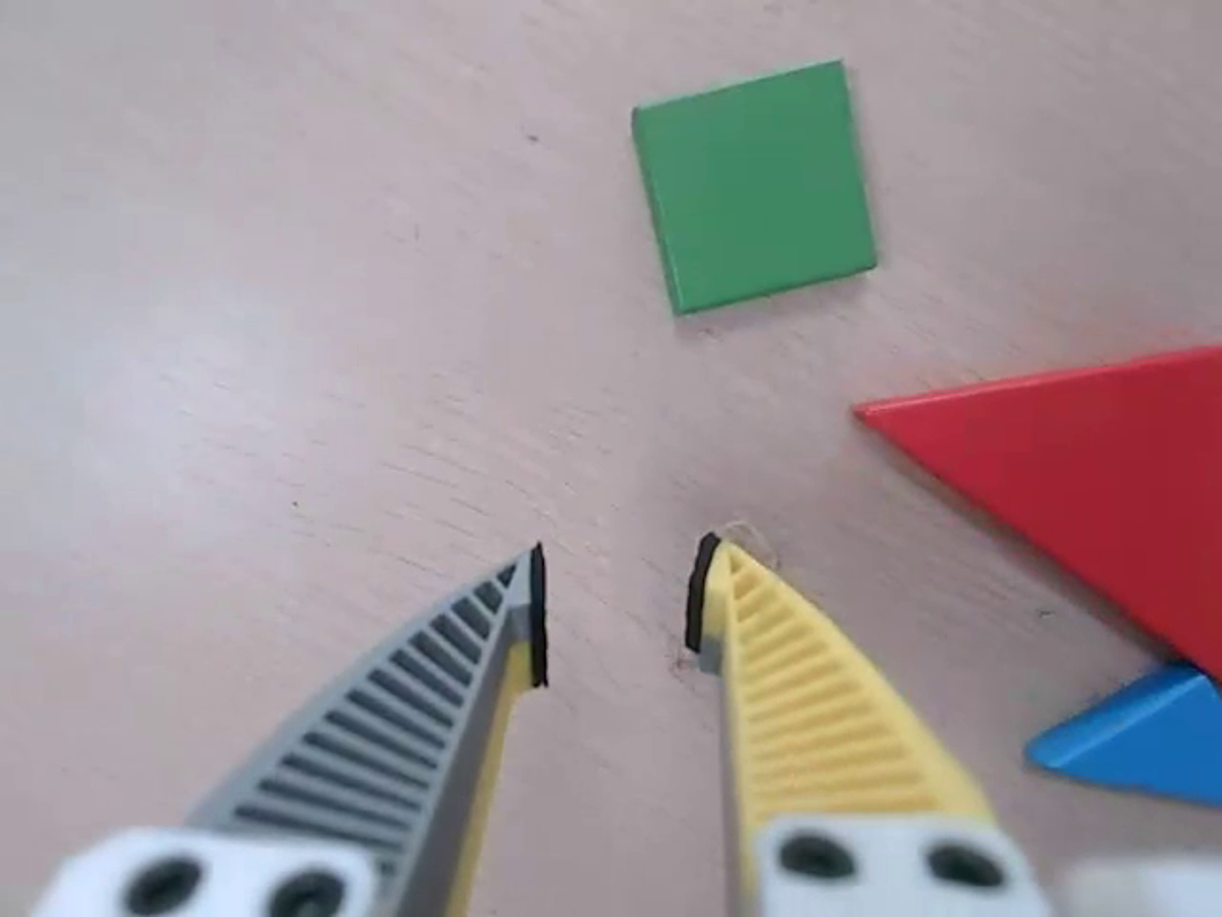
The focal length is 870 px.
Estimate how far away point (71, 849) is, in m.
0.176
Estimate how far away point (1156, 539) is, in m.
0.161
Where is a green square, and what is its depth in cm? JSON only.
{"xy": [753, 182], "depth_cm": 15.0}
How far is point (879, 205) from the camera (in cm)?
15.8
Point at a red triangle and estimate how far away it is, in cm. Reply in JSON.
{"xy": [1087, 476], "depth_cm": 15.9}
